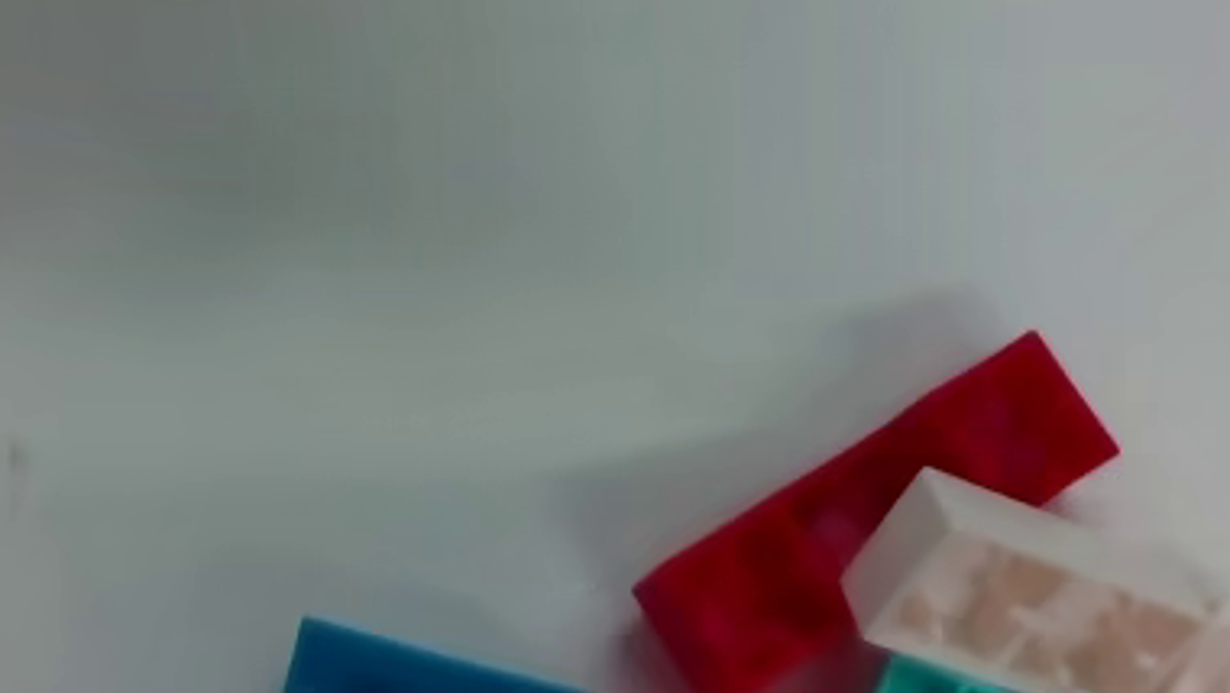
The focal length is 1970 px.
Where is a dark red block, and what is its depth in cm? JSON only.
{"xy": [742, 603], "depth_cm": 19.9}
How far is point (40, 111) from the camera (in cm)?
21.9
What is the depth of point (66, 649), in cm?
21.0
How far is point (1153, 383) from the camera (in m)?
0.21
